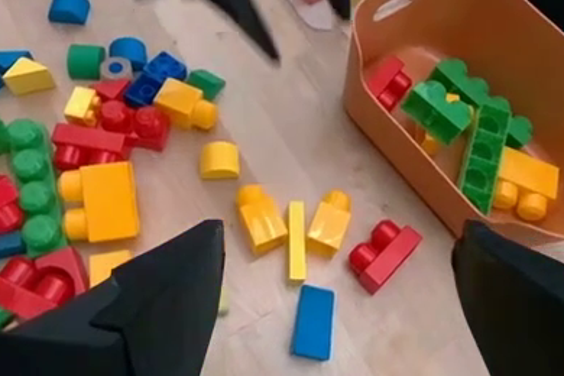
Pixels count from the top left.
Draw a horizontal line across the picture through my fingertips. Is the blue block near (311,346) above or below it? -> The blue block near (311,346) appears below the fingertips in the picture.
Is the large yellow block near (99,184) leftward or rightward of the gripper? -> Left, that's it.
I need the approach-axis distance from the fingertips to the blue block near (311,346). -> The blue block near (311,346) is 204 millimeters ahead.
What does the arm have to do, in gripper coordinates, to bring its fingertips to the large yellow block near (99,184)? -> Shift 177 millimeters to the left, 103 millimeters down and 259 millimeters forward.
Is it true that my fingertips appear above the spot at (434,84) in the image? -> Nope.
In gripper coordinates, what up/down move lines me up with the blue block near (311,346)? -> The up/down move of the end effector in its own frame that lines it up with the blue block near (311,346) is 221 millimeters down.
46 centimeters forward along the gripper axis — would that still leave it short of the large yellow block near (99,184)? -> Nope
